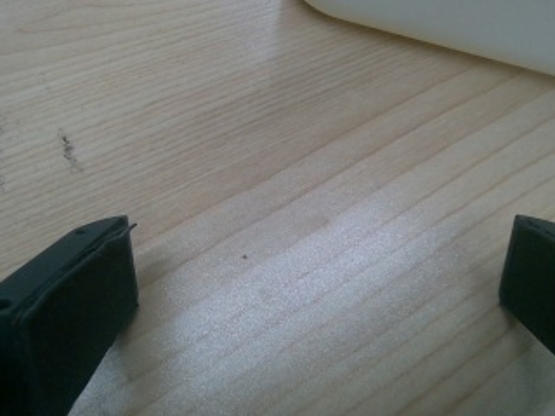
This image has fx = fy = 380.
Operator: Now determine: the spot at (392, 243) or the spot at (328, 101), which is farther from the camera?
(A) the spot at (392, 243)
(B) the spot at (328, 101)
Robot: (B)
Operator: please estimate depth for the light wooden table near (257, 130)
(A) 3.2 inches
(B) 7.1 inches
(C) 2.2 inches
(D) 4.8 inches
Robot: (D)
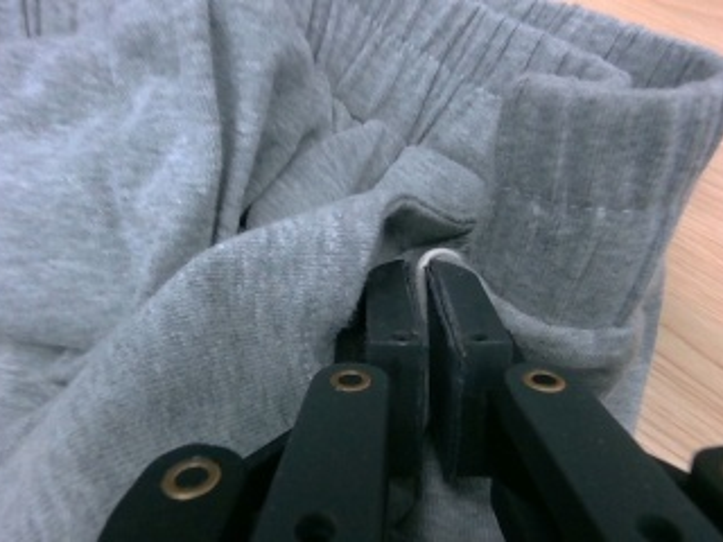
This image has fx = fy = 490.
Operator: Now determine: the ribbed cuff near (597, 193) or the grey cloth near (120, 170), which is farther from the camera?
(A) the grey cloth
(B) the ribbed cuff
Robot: (A)
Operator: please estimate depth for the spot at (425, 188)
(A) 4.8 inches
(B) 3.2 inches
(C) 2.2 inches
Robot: (A)
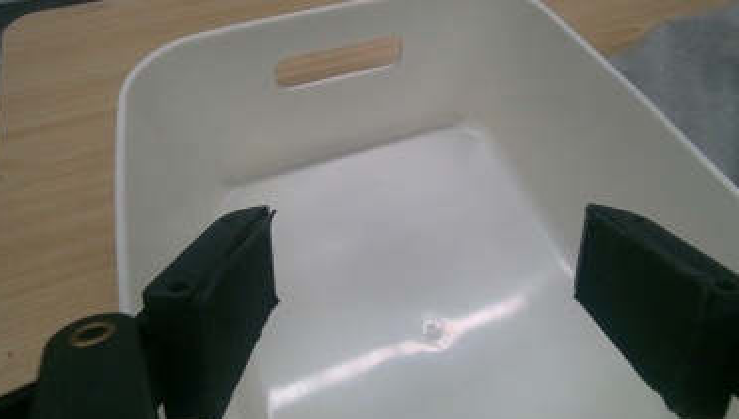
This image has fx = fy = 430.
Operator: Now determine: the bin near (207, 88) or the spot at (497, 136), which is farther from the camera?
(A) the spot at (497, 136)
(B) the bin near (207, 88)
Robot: (A)
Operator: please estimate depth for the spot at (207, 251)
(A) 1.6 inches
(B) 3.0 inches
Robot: (B)
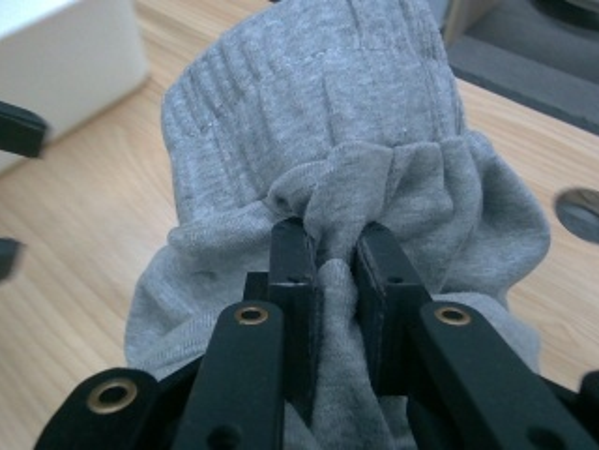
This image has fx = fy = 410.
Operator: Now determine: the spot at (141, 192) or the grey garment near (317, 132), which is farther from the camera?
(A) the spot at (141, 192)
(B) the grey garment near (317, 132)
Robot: (A)
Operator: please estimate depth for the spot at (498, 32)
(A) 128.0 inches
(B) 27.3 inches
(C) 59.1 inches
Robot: (C)
